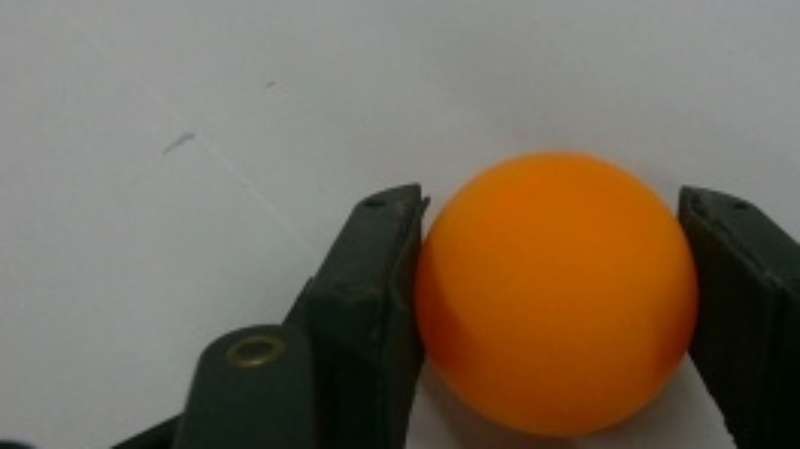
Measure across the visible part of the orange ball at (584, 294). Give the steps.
Actual size ≈ 3.4 cm
Endpoints: (416, 294), (695, 294)
Size in pixels = 695 − 416 = 279 px
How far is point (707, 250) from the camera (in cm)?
8.3
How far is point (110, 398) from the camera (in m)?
0.106
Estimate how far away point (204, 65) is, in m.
0.127
